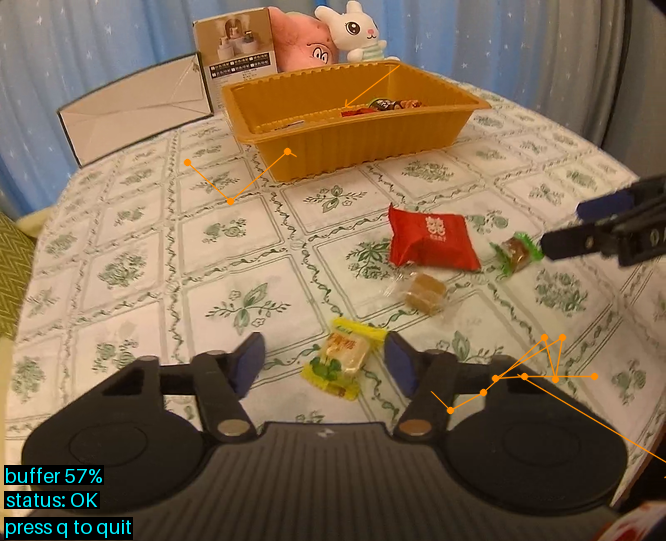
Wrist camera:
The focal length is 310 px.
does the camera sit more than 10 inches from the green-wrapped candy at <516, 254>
no
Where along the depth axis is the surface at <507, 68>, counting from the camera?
approx. 31 inches
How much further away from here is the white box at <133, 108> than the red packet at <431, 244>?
approx. 9 inches
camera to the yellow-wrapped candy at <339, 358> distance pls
approx. 6 inches
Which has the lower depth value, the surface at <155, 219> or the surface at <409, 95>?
the surface at <155, 219>
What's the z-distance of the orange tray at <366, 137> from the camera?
approx. 11 inches
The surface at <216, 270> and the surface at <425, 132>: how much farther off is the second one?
approx. 3 inches
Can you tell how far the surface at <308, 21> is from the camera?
approx. 19 inches
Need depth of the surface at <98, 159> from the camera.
approx. 17 inches
